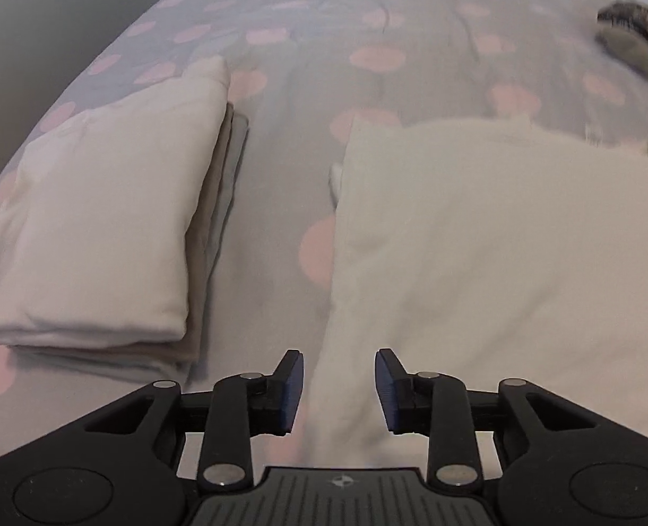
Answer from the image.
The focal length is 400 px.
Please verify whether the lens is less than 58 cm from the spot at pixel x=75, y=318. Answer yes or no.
Yes
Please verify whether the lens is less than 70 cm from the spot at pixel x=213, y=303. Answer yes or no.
Yes
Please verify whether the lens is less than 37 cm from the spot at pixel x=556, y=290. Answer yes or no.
Yes
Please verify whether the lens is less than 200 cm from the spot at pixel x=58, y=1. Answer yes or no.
Yes
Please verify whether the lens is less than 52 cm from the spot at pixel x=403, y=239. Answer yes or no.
Yes
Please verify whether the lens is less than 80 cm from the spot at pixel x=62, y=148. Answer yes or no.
Yes
